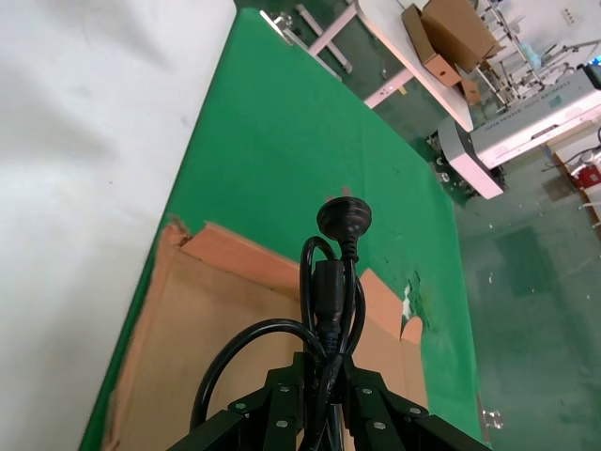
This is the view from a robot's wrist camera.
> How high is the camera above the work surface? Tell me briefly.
The camera is 310 millimetres above the work surface.
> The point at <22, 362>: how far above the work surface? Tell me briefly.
The point at <22, 362> is 0 millimetres above the work surface.
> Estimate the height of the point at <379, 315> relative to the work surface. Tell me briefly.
The point at <379, 315> is 27 millimetres above the work surface.
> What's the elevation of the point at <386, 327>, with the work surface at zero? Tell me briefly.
The point at <386, 327> is 16 millimetres above the work surface.
